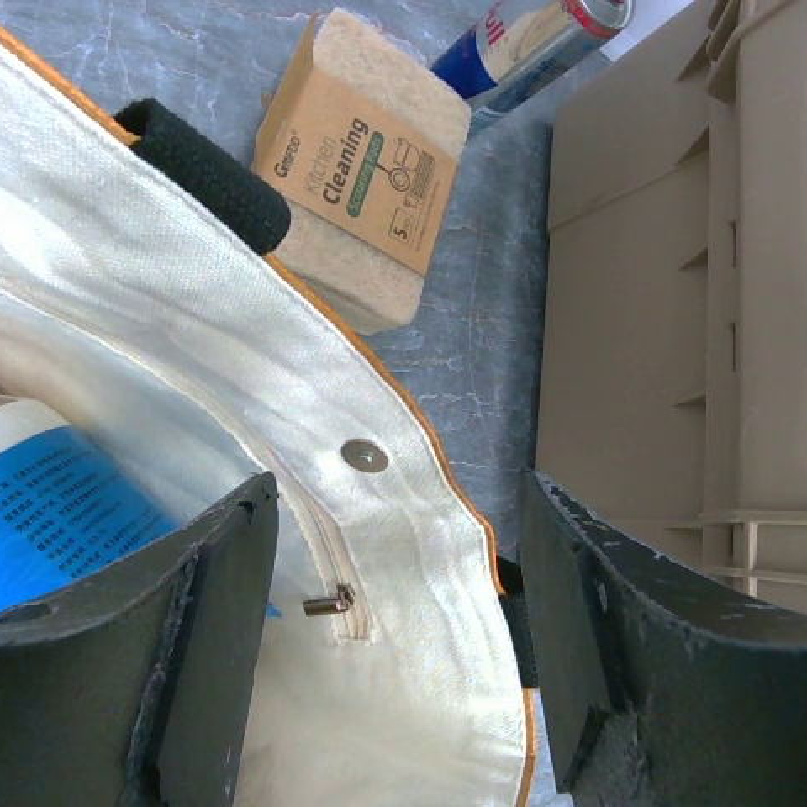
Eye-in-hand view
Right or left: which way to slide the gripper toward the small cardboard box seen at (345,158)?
Pretty sure it's left.

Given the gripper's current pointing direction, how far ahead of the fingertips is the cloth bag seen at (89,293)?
Approximately 1.3 in.

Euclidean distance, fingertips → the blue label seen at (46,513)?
It measures 4.1 in.

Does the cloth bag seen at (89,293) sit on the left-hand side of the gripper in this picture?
Yes

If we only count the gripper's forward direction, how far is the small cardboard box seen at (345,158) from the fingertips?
Approx. 9.0 in.

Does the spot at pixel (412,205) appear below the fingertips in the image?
No.

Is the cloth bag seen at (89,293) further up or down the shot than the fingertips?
In the shot, the cloth bag seen at (89,293) appears further up.

